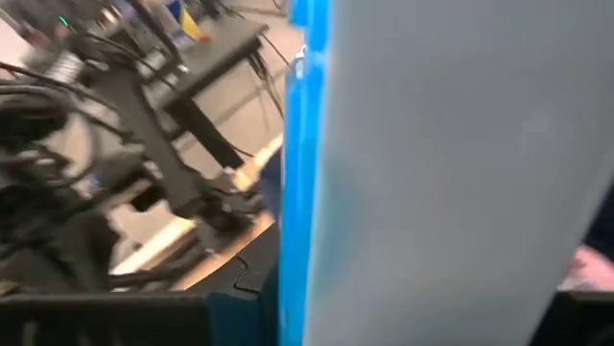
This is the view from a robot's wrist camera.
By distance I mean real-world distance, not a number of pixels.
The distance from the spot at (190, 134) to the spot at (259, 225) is 552 mm.
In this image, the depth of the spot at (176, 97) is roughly 988 mm.
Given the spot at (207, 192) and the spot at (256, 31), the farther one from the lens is the spot at (256, 31).
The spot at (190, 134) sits 1054 mm from the camera.
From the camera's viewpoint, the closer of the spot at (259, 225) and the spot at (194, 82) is the spot at (259, 225).
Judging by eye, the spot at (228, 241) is 651 mm from the camera.
